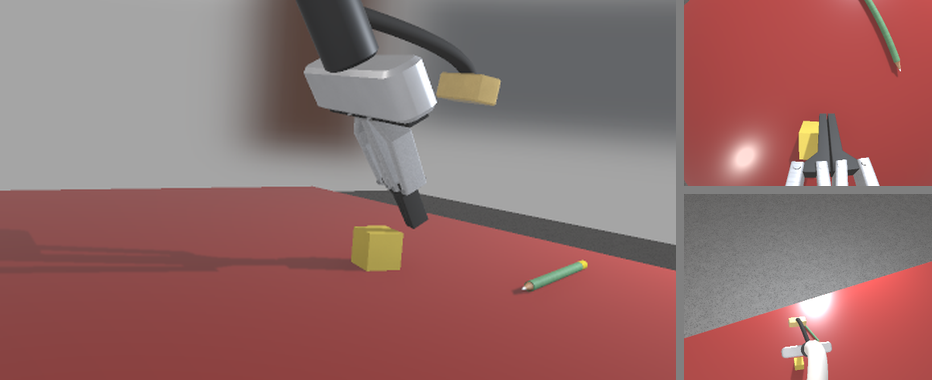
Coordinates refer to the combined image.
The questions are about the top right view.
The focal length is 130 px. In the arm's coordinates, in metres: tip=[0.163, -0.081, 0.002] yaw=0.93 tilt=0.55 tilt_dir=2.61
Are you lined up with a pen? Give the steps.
Pen: at (876, 19)
Spot straight below the gripper: (825, 107)
Gap right in the picture ≈ 0.061 m
Gap up in the picture ≈ 0.103 m
Picture right, in the arm's axes = (cos(yaw), sin(yaw)) = (cos(0.93), sin(0.93)) = (0.598, 0.802)
Picture up, in the arm's axes = (-sin(yaw), cos(yaw)) = (-0.802, 0.598)
Move = gap right · picture right + gap up · picture up = 0.061 · (0.598, 0.802) + 0.103 · (-0.802, 0.598) = (-0.046, 0.111) m
New position = tip + move = (0.163, -0.081) + (-0.046, 0.111) = (0.117, 0.030) m
Distance to move = √((-0.046)² + 0.111²) = 0.120 m
Lined up (within 0.02 m)? 0.120 ≥ 0.02, so no
